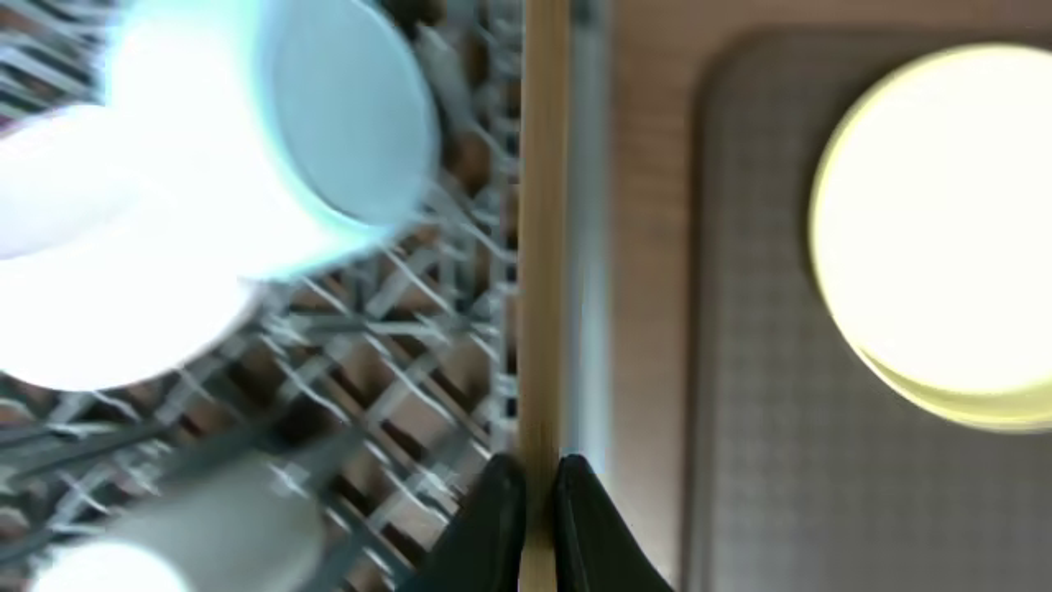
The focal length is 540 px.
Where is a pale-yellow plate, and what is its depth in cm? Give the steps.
Location: (937, 231)
Opposite edges: (929, 55), (929, 411)
Apparent size = 411 - 55 = 356 px
Physical size ~ 18.7 cm
Depth = focal length * physical size / apparent size = 540 * 18.7 / 356 = 28.4 cm
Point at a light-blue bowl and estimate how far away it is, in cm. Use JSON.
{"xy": [329, 114], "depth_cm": 17.6}
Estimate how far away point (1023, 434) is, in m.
0.274
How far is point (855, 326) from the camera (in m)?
0.274
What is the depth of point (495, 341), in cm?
26.7
